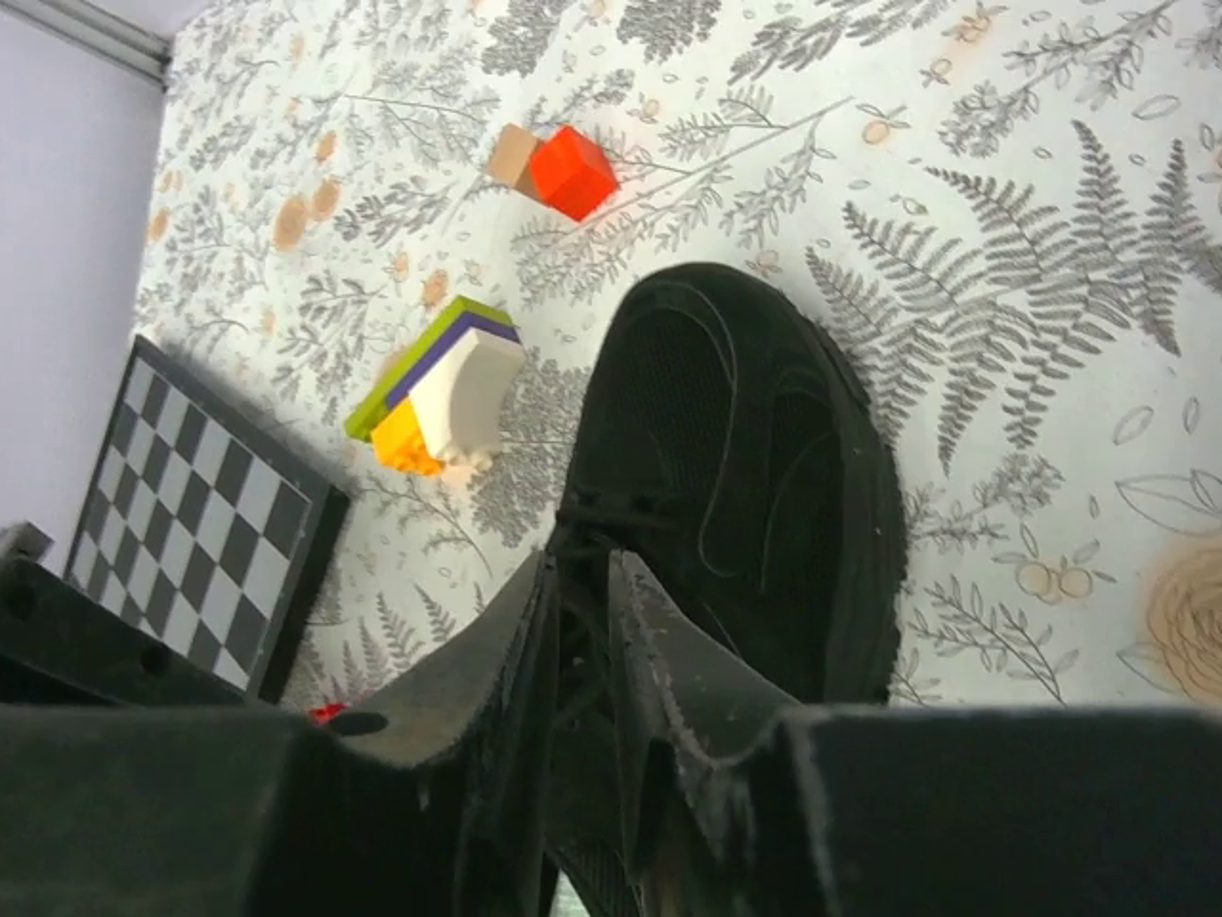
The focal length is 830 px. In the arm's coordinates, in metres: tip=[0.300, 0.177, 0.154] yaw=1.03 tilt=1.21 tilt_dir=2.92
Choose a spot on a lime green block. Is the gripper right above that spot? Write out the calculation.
Lime green block: at (367, 415)
Where the gripper would land: (851, 597)
Offset right in the picture ~ -0.234 m
Offset up in the picture ~ 0.099 m
Picture right, in the arm's axes = (cos(yaw), sin(yaw)) = (cos(1.03), sin(1.03)) = (0.515, 0.857)
Picture up, in the arm's axes = (-sin(yaw), cos(yaw)) = (-0.857, 0.515)
Move = offset right * picture right + offset up * picture up = -0.234 * (0.515, 0.857) + 0.099 * (-0.857, 0.515) = (-0.205, -0.150) m
Target = tip + move = (0.300, 0.177) + (-0.205, -0.150) = (0.095, 0.027) m
Distance to move = sqrt((-0.205)**2 + (-0.150)**2) = 0.254 m
Lined up (within 0.02 m)? 0.254 >= 0.02, so no
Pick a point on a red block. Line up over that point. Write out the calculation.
Red block: at (569, 167)
Where the gripper would land: (851, 597)
Offset right in the picture ~ -0.110 m
Offset up in the picture ~ 0.186 m
Picture right, in the arm's axes = (cos(yaw), sin(yaw)) = (cos(1.03), sin(1.03)) = (0.515, 0.857)
Picture up, in the arm's axes = (-sin(yaw), cos(yaw)) = (-0.857, 0.515)
Move = offset right * picture right + offset up * picture up = -0.110 * (0.515, 0.857) + 0.186 * (-0.857, 0.515) = (-0.216, 0.002) m
Target = tip + move = (0.300, 0.177) + (-0.216, 0.002) = (0.084, 0.179) m
Distance to move = sqrt((-0.216)**2 + 0.002**2) = 0.216 m
Lined up already (within 0.02 m)? 0.216 >= 0.02, so no
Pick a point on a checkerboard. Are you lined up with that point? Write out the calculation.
Checkerboard: at (199, 554)
Where the gripper would land: (851, 597)
Offset right in the picture ~ -0.418 m
Offset up in the picture ~ 0.046 m
Picture right, in the arm's axes = (cos(yaw), sin(yaw)) = (cos(1.03), sin(1.03)) = (0.515, 0.857)
Picture up, in the arm's axes = (-sin(yaw), cos(yaw)) = (-0.857, 0.515)
Move = offset right * picture right + offset up * picture up = -0.418 * (0.515, 0.857) + 0.046 * (-0.857, 0.515) = (-0.255, -0.335) m
Target = tip + move = (0.300, 0.177) + (-0.255, -0.335) = (0.045, -0.158) m
Distance to move = sqrt((-0.255)**2 + (-0.335)**2) = 0.421 m
Lined up (within 0.02 m)? 0.421 >= 0.02, so no
